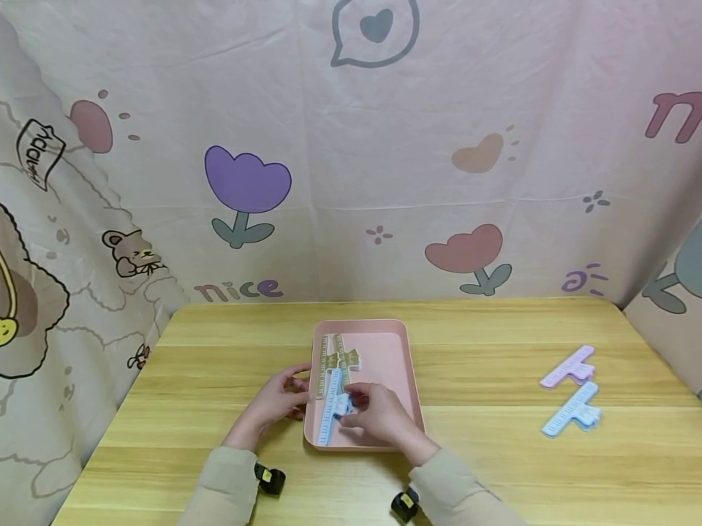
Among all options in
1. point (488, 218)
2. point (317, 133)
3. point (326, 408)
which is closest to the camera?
point (317, 133)

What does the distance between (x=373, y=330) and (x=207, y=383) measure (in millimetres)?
344

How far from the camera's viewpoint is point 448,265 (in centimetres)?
72.0

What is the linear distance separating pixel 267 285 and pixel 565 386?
60.7cm

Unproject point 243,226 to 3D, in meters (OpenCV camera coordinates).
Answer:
(-0.203, -0.077, 0.626)

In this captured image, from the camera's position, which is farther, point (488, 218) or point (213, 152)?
point (488, 218)

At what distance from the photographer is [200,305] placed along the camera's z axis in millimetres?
796

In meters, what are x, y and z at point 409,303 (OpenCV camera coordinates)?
(0.135, 0.106, 0.800)

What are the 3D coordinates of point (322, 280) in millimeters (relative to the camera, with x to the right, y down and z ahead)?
(-63, 43, 748)

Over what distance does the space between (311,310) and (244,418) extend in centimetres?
33.7

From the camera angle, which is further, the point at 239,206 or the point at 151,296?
the point at 151,296

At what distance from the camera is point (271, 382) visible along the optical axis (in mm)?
550

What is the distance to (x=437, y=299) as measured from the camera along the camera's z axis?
806mm

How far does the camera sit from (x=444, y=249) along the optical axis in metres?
0.689

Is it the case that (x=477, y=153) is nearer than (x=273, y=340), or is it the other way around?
(x=477, y=153)

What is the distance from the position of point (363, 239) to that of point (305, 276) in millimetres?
171

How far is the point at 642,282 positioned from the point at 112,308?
3.263 feet

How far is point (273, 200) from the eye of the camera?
1.921ft

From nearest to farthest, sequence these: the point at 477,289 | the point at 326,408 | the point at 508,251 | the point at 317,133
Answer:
the point at 317,133, the point at 326,408, the point at 508,251, the point at 477,289

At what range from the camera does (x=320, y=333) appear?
0.704 meters

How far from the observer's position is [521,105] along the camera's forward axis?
0.498 m

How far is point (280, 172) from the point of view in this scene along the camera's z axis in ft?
1.796

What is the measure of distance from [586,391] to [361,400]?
38.4 cm
